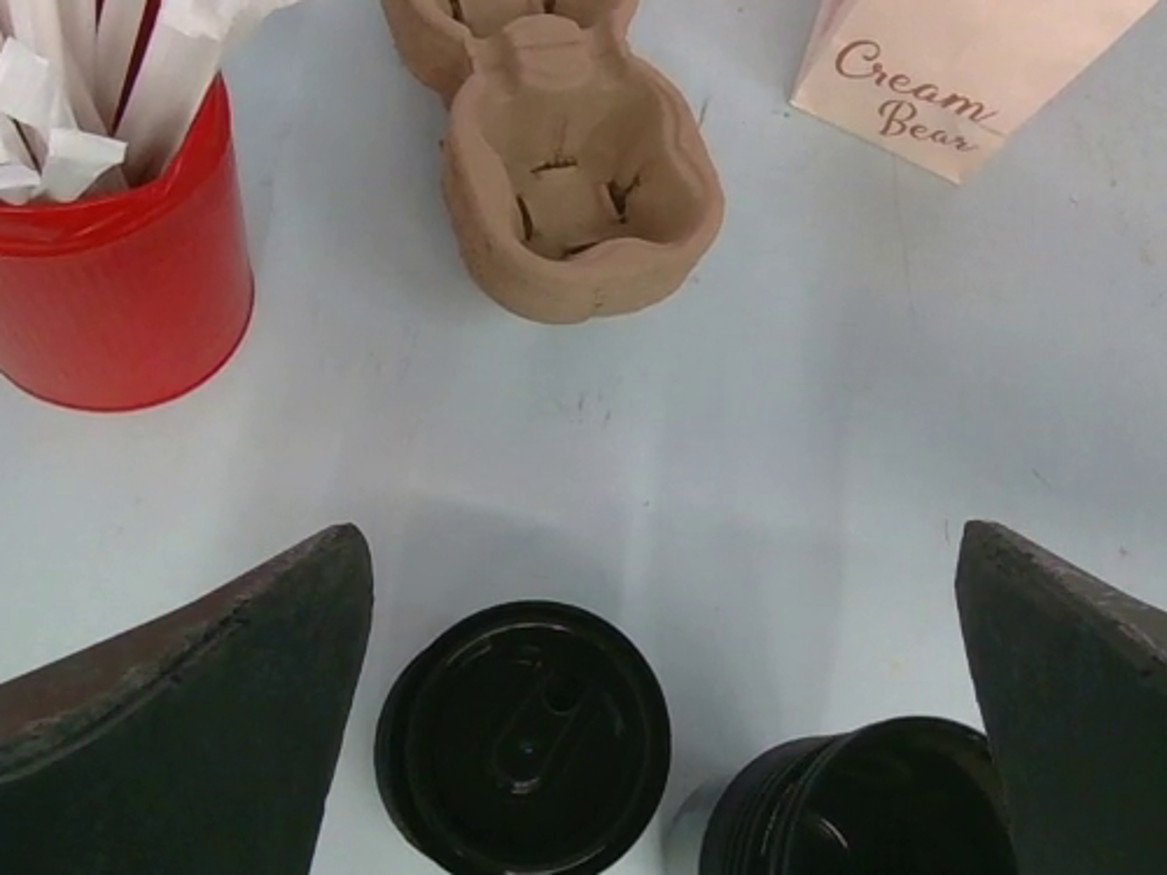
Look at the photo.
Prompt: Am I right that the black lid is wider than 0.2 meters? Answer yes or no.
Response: No.

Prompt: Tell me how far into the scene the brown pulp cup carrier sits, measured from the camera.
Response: 0.455 meters.

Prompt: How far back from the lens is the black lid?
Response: 0.332 meters.

